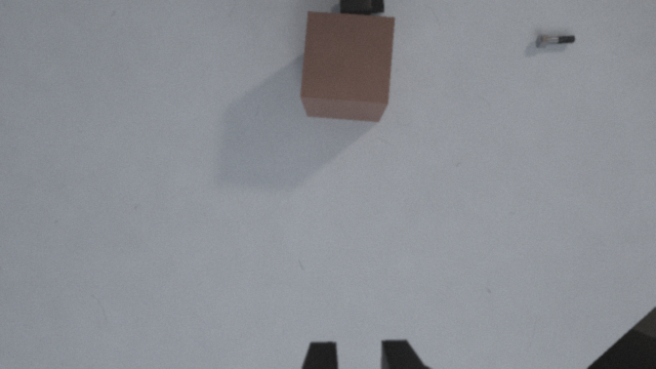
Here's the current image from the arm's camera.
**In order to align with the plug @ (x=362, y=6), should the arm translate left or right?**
Right.

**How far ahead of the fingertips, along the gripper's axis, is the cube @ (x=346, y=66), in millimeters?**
164 millimeters.

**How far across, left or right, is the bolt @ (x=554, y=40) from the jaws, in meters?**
0.17 meters right.

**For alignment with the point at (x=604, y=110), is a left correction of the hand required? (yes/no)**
No.

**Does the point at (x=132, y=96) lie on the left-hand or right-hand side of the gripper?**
Left.

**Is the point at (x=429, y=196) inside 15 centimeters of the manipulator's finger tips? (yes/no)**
No.

